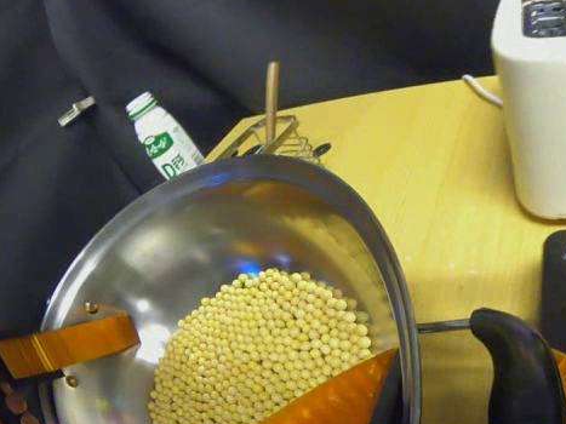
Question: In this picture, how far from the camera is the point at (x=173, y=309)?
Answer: 26.9 cm

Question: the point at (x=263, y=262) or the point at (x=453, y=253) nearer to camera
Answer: the point at (x=263, y=262)

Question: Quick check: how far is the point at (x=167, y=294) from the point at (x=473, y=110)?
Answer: 40.1 cm

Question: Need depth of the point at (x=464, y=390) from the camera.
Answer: 19.8 cm

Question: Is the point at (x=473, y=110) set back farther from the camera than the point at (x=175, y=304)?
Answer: yes

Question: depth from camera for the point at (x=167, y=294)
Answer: 27.0 cm

